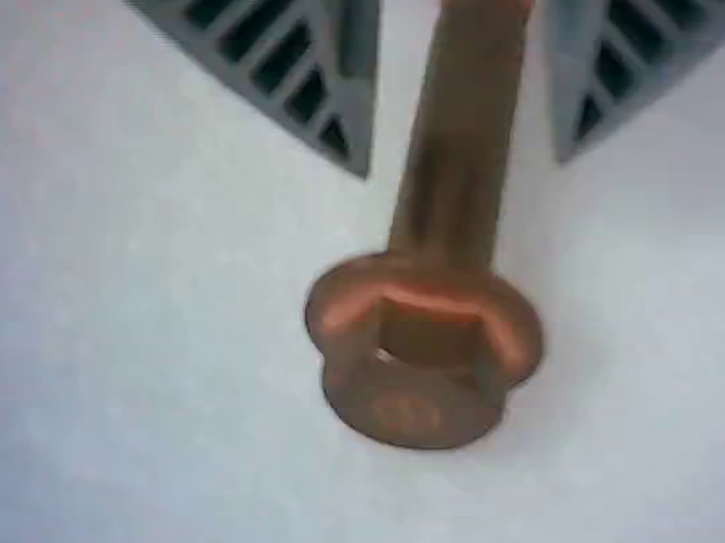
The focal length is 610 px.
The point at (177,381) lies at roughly 0.17 m from the camera.
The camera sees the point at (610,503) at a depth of 0.19 m.
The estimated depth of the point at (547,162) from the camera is 0.14 m.
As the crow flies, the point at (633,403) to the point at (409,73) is 0.11 m.
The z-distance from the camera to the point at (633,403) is 0.17 m.
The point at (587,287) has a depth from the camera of 0.16 m.
